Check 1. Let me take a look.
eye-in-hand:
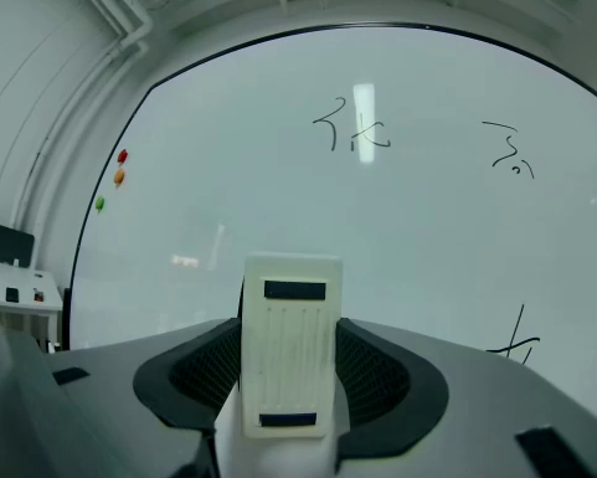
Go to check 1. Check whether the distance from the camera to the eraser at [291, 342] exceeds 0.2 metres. No
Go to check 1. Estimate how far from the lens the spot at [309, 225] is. The distance from the camera to the spot at [309, 225] is 0.121 metres.
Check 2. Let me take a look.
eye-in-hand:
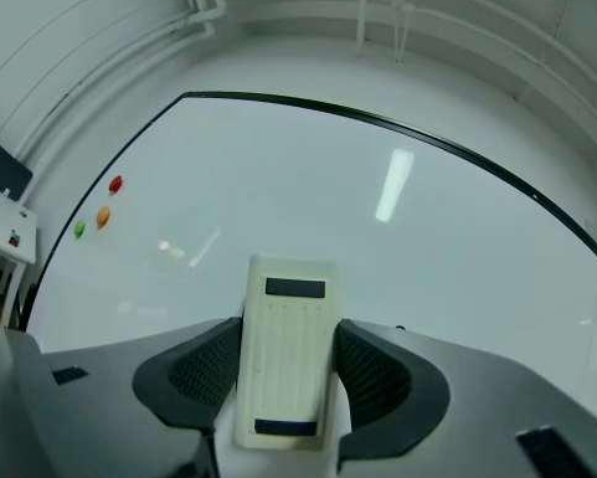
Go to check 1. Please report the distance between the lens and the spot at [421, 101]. The scene depth at the spot at [421, 101] is 0.114 metres.
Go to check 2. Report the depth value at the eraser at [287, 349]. The eraser at [287, 349] is at a depth of 0.090 metres.
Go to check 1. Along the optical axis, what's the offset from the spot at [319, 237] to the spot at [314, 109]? Measured from the camera, the spot at [314, 109] sits behind the spot at [319, 237] by 0.023 metres.
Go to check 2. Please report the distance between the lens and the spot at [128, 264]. The image puts the spot at [128, 264] at a depth of 0.149 metres.
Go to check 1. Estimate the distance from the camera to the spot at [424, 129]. Relative to the camera, the spot at [424, 129] sits at a depth of 0.110 metres.
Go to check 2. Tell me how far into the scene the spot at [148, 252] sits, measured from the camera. Along the camera's viewing axis, the spot at [148, 252] is 0.150 metres out.
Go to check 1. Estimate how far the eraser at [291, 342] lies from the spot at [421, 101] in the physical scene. A straight line from the spot at [421, 101] to the eraser at [291, 342] would be 0.197 metres long.
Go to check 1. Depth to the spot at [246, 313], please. The camera sees the spot at [246, 313] at a depth of 0.090 metres.
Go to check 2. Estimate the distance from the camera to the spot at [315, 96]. The spot at [315, 96] sits 0.729 metres from the camera.
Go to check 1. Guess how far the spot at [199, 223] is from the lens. The depth of the spot at [199, 223] is 0.150 metres.
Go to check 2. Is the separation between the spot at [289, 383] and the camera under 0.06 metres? No
